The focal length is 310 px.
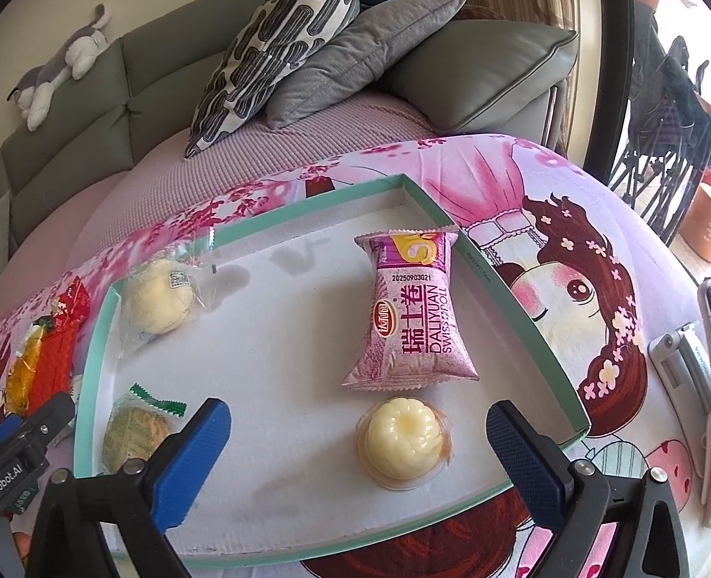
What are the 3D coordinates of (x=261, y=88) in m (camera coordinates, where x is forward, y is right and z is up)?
(0.392, -0.144, 0.314)

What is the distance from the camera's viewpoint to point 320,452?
0.14 meters

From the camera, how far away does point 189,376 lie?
182 mm

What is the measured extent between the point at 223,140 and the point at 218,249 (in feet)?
1.06

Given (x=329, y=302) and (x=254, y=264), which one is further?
(x=254, y=264)

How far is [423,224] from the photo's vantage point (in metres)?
0.23

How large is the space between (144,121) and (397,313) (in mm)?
1016

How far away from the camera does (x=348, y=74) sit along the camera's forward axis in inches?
16.03

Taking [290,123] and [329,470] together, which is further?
[290,123]

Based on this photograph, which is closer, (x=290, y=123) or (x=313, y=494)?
(x=313, y=494)

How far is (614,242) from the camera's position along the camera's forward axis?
0.20 metres

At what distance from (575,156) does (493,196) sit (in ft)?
2.33

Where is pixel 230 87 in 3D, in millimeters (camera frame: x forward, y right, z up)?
(386, -195, 324)

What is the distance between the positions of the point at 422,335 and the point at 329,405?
64 mm

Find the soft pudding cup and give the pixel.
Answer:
(403, 441)

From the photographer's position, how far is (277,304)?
212 mm

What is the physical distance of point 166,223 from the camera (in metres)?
0.33

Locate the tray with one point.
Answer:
(512, 306)

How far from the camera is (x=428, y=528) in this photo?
0.11m
